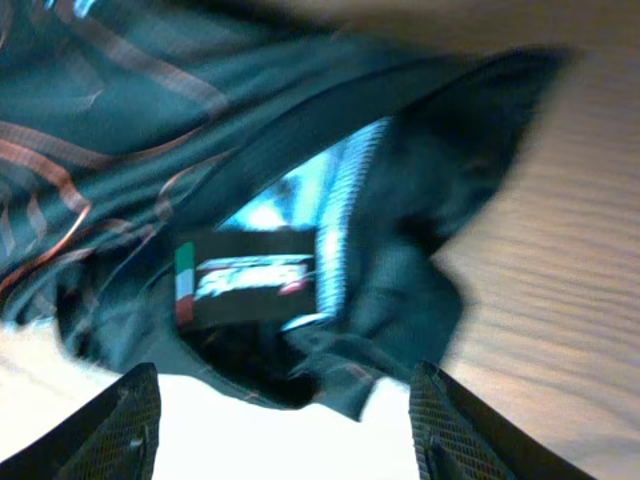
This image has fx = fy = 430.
| depth of the surface at <59, 431> (metres) | 0.062 |
| the surface at <56, 192> observed depth (metres) | 0.174 |
| camera depth of the surface at <330, 24> (metres) | 0.165 |
